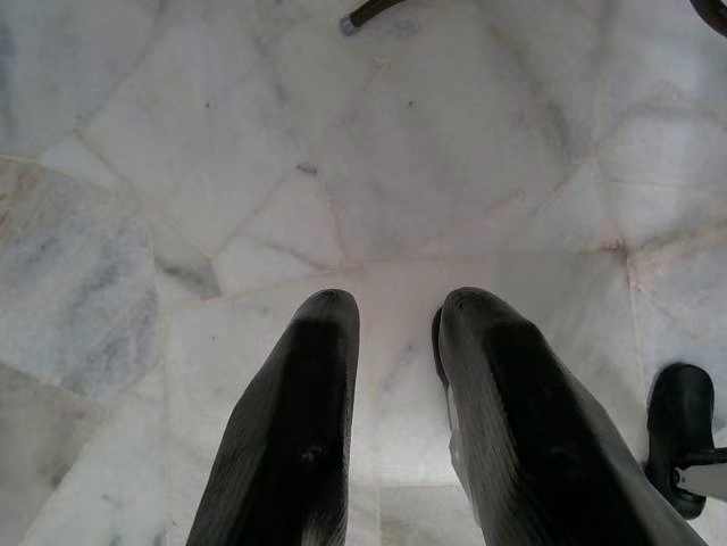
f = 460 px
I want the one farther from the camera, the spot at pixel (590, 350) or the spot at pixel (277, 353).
spot at pixel (590, 350)

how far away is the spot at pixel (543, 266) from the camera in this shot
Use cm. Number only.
62

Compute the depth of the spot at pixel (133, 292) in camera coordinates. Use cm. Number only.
69

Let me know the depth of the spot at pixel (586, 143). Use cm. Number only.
63

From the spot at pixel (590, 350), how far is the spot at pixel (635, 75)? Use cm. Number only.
38

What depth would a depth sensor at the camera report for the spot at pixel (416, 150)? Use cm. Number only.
65

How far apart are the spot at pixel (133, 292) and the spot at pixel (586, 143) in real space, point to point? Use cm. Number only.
69

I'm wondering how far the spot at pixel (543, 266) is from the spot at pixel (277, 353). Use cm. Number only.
61

